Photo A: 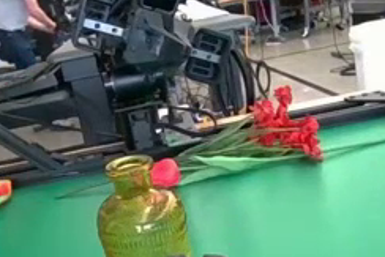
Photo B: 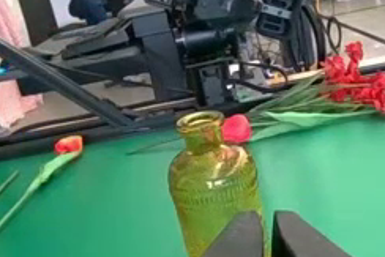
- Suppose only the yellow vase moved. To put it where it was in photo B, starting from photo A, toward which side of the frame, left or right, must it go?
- right
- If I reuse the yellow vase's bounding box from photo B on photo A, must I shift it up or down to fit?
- down
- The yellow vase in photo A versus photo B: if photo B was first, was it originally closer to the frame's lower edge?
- no
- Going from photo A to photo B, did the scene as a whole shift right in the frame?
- yes
